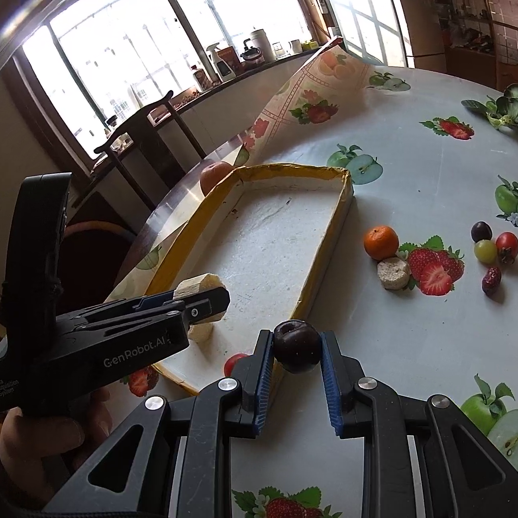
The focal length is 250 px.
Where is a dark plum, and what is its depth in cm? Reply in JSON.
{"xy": [297, 347], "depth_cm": 11.0}
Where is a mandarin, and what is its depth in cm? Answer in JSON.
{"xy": [381, 242], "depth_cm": 22.0}
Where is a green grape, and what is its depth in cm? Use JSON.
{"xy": [485, 251], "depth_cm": 18.9}
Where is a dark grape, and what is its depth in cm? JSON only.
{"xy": [481, 231], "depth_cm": 19.7}
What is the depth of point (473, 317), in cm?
17.5
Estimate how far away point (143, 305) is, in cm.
16.2
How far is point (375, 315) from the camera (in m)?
0.211
